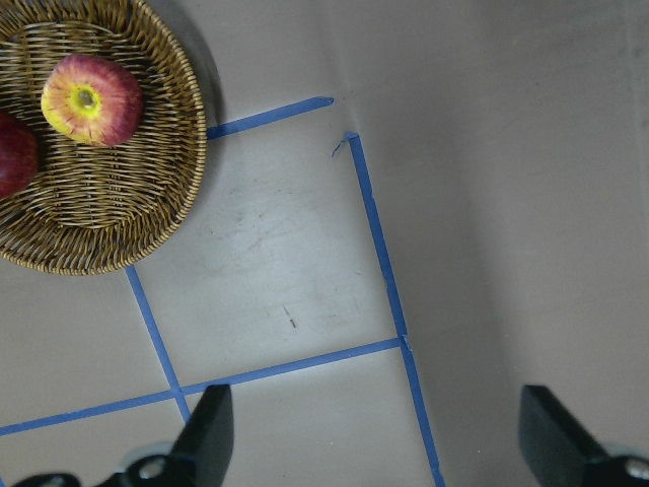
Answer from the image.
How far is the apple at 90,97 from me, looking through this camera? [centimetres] Estimated at 34.8 cm.
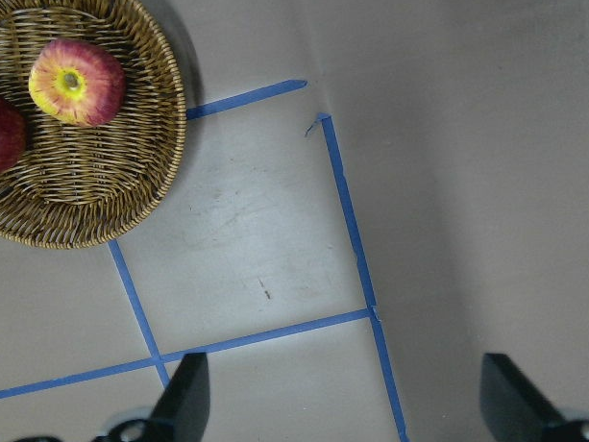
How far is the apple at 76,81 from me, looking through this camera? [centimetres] Estimated at 34.7 cm.
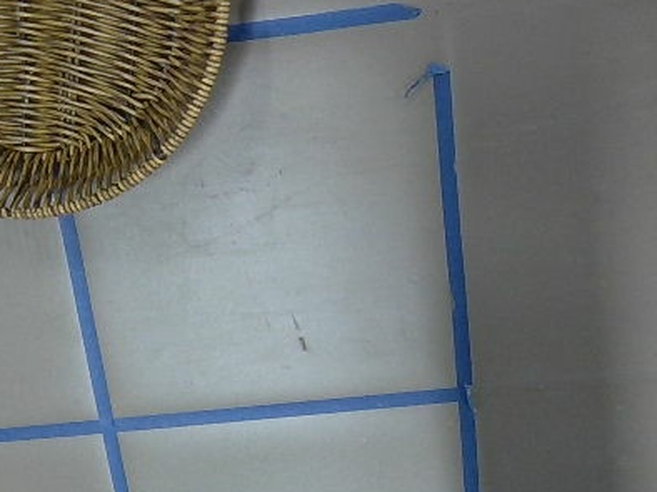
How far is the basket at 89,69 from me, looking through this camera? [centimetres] Estimated at 45.9 cm.
